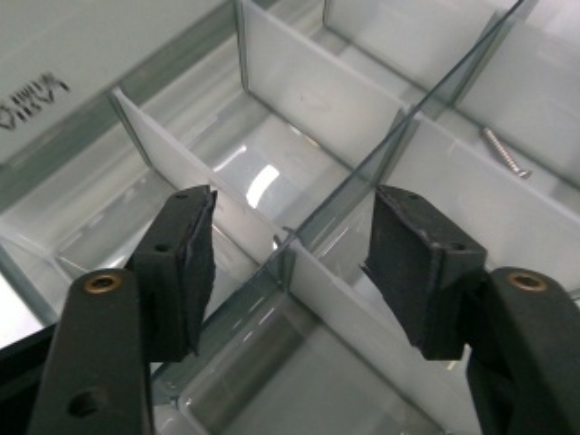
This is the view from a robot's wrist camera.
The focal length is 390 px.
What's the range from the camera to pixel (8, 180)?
~9.5 cm.

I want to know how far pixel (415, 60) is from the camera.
~15.2 cm.

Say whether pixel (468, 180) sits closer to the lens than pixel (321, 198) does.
Yes.

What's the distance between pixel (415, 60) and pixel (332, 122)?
~4.8 cm.

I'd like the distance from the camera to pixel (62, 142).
~10.1 cm.

